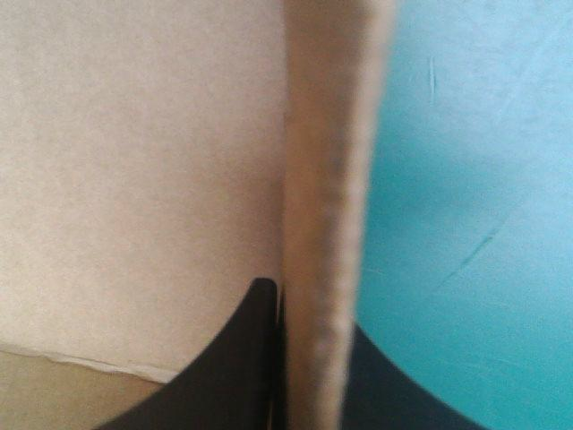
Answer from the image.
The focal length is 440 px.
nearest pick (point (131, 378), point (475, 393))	Point (475, 393)
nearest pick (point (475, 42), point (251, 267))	Point (475, 42)
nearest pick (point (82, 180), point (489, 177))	Point (489, 177)
